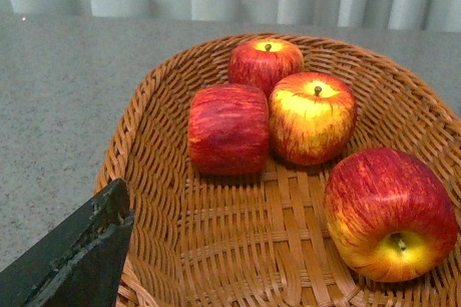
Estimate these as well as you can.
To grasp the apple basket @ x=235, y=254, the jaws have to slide left.
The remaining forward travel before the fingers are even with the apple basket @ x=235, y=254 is 3.5 in.
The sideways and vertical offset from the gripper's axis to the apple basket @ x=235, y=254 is 0.8 in left and 5.4 in down.
